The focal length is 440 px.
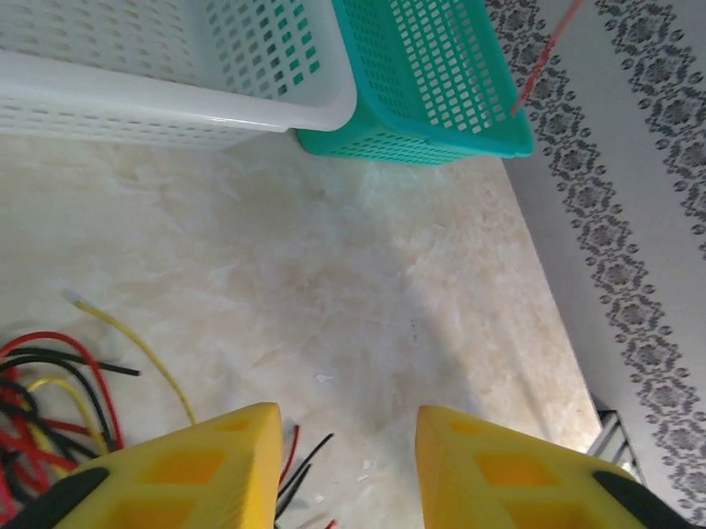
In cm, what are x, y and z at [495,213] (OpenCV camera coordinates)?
(20.0, -7.3, 57.7)

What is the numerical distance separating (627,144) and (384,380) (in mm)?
500

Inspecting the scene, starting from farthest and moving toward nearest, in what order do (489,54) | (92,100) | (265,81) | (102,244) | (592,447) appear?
(592,447) > (489,54) > (265,81) > (102,244) > (92,100)

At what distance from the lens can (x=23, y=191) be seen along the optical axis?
0.23m

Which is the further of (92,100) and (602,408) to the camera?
(602,408)

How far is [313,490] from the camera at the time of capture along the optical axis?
28.3cm

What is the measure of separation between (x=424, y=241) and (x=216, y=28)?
0.875 feet

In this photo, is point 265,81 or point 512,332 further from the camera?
point 512,332

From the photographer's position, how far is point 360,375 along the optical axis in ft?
1.11

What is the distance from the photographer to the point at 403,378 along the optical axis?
370 millimetres

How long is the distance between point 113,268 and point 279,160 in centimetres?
15.9

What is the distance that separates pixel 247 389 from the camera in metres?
0.28

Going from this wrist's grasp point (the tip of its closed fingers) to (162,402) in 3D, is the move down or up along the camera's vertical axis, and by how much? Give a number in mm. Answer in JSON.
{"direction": "down", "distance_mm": 41}

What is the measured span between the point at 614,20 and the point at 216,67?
562 mm

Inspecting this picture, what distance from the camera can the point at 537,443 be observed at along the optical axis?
7.3 centimetres

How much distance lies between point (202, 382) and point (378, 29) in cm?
45.2

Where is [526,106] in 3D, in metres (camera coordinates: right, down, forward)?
(0.284, -0.254, 0.675)

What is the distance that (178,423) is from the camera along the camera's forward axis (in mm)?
242

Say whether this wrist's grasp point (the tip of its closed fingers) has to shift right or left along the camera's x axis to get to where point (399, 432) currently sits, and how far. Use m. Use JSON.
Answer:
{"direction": "right", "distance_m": 0.043}

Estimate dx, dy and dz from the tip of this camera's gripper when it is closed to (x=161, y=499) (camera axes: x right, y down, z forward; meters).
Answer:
(-0.026, -0.002, -0.034)

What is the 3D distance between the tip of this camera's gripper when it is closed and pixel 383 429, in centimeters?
26.3

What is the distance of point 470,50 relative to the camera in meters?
0.47

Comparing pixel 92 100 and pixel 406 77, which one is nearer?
pixel 92 100

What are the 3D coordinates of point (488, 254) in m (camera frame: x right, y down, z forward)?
(0.174, -0.017, 0.530)

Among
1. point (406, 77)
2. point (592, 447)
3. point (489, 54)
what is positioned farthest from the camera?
point (592, 447)

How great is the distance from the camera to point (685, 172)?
549mm

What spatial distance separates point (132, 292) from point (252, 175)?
0.419 feet
